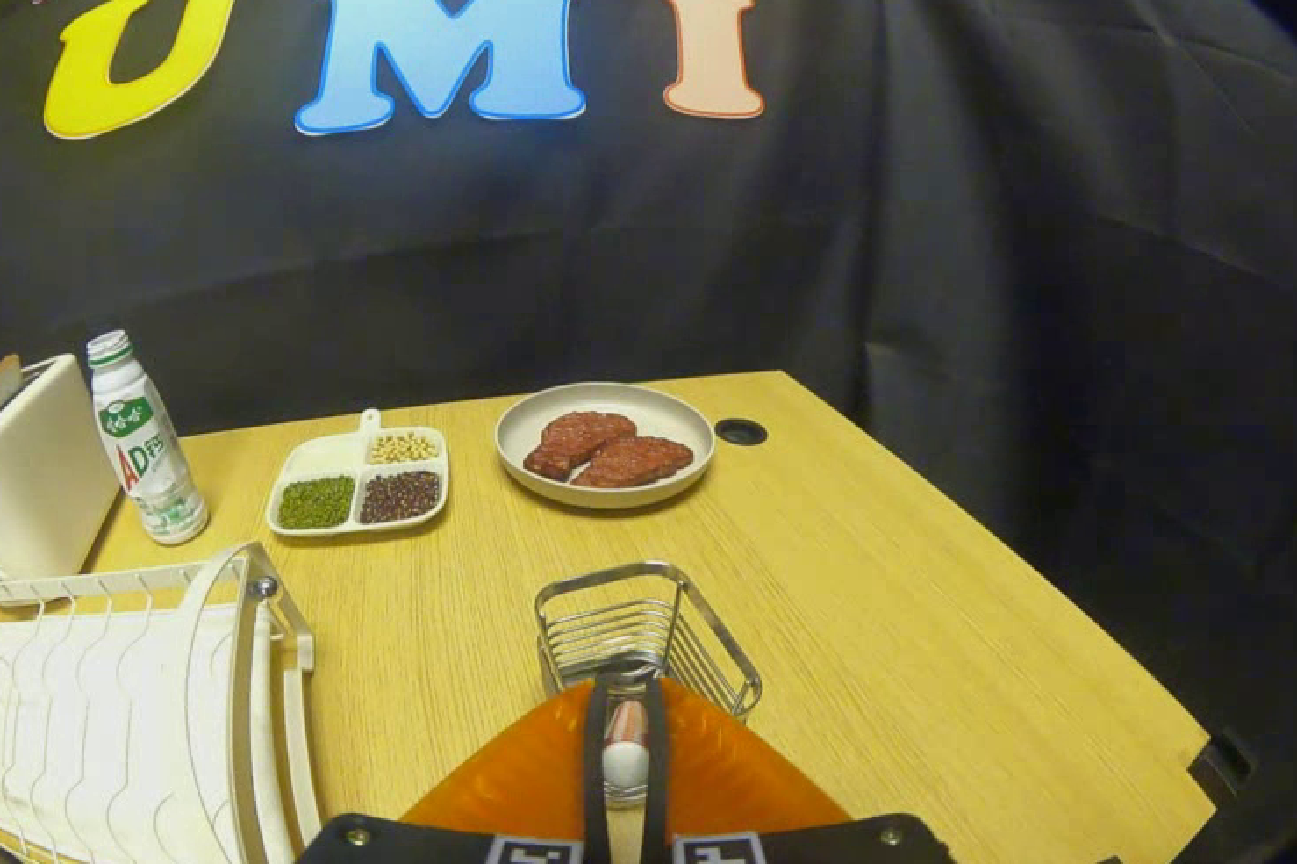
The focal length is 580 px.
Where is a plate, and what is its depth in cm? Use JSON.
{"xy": [662, 418], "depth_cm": 53.3}
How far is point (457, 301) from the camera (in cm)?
63.4
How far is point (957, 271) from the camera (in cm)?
69.4
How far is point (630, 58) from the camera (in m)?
0.54
